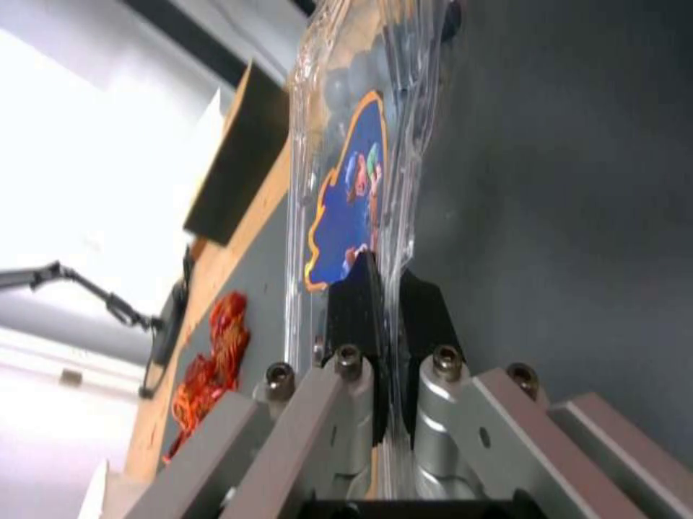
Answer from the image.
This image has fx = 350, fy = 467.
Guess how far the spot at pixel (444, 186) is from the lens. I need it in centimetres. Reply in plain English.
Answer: The spot at pixel (444, 186) has a depth from the camera of 24.8 cm.
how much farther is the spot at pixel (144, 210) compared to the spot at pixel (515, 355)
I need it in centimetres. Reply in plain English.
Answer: Behind the spot at pixel (515, 355), at a greater camera distance, sits the spot at pixel (144, 210), by 61.8 cm.
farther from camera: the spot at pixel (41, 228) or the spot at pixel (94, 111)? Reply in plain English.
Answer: Of the spot at pixel (41, 228) and the spot at pixel (94, 111), the one sitting further away is the spot at pixel (41, 228).
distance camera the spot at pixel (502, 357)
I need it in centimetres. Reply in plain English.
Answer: From the lens, the spot at pixel (502, 357) is about 18.0 cm away.
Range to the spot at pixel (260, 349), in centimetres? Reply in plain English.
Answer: In camera coordinates, the spot at pixel (260, 349) has a depth of 41.2 cm.
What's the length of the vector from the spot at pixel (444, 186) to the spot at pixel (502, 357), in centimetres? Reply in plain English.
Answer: Straight-line distance, the spot at pixel (444, 186) to the spot at pixel (502, 357): 10.3 cm.
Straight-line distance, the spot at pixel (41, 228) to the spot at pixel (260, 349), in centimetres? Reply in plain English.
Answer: The direct distance between the spot at pixel (41, 228) and the spot at pixel (260, 349) works out to 73.2 cm.
